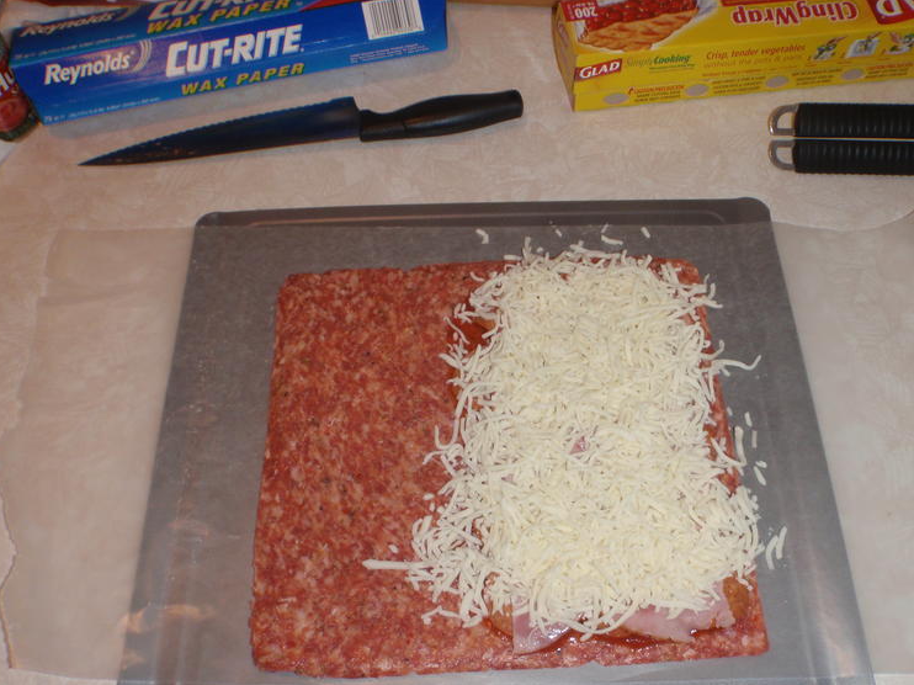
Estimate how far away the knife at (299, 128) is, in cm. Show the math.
Edge pixels: (107, 153), (522, 114)
Physical span across the view ≈ 31.2 cm
Span in the image = √((522 − 107)² + (153 − 114)²) = 417 px
Focal length ≈ 900 px
Depth = focal length × physical span ÷ span in the image = 900 × 31.2 ÷ 417 = 67.3 cm
